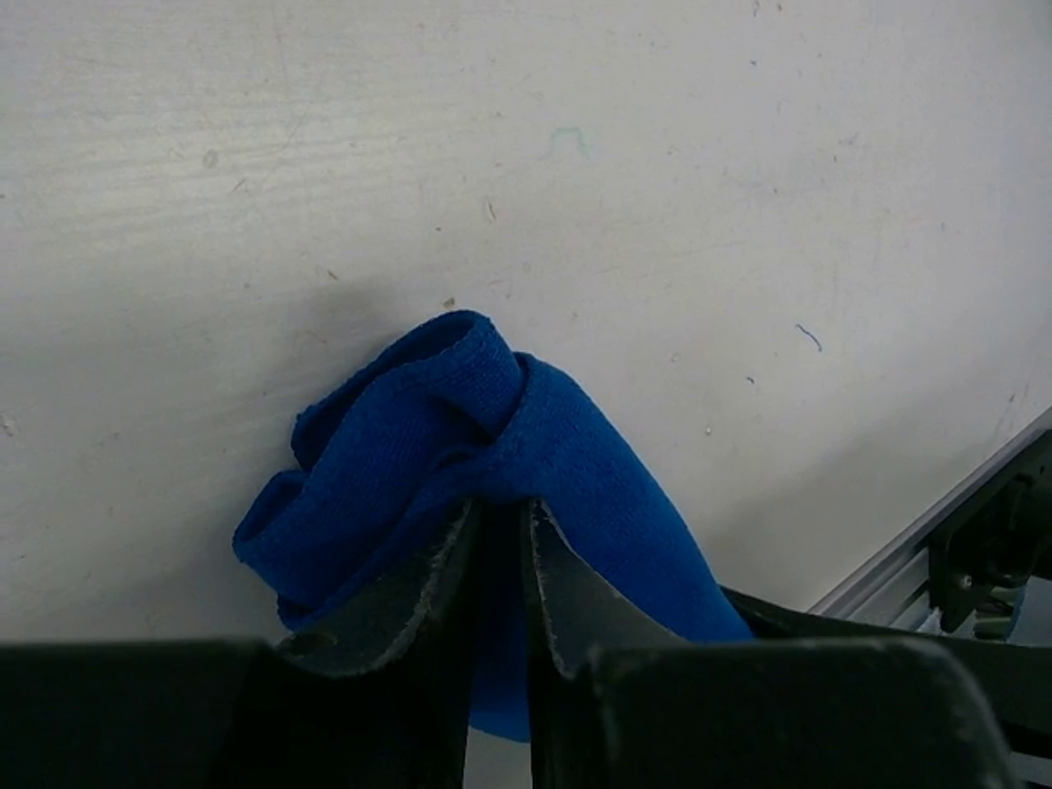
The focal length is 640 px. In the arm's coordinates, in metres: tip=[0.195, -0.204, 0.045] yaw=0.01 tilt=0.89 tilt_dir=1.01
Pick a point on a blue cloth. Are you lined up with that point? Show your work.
Blue cloth: pixel (454, 418)
Where the gripper would land if it went straight down: (501, 505)
Offset right in the picture ≈ -0.009 m
Offset up in the picture ≈ 0.020 m
Picture right, in the arm's axes = (cos(yaw), sin(yaw)) = (cos(0.01), sin(0.01)) = (1.000, 0.010)
Picture up, in the arm's axes = (-sin(yaw), cos(yaw)) = (-0.010, 1.000)
Move = offset right · picture right + offset up · picture up = -0.009 · (1.000, 0.010) + 0.020 · (-0.010, 1.000) = (-0.009, 0.020) m
Goal = tip + move = (0.195, -0.204) + (-0.009, 0.020) = (0.186, -0.184) m
Distance to move = √((-0.009)² + 0.020²) = 0.022 m
Lined up (within 0.02 m)? 0.022 ≥ 0.02, so no
